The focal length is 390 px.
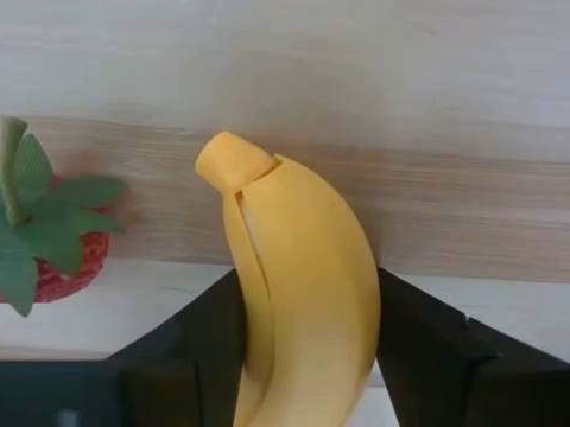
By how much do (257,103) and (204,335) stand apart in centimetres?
5.5

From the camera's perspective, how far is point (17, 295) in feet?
0.239

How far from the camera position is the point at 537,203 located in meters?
0.103

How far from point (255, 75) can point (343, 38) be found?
2.1 cm

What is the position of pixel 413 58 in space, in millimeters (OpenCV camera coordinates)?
(29, -35, 89)

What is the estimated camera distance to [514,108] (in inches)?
3.69

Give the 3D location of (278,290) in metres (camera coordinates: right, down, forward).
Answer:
(-0.001, 0.015, 0.075)

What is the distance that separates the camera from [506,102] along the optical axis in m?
0.093

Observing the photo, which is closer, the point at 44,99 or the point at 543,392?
the point at 543,392

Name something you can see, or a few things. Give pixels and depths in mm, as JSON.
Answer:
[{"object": "yellow banana", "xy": [298, 261], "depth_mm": 74}]

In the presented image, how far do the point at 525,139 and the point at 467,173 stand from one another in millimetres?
15

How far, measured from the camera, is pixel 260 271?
0.076 m

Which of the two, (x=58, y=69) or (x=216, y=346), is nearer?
(x=216, y=346)

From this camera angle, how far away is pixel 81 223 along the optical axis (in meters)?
0.083

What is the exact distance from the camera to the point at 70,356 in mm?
124

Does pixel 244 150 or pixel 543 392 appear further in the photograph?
pixel 244 150

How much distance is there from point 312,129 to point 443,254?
51mm

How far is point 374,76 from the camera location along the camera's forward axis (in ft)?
0.297
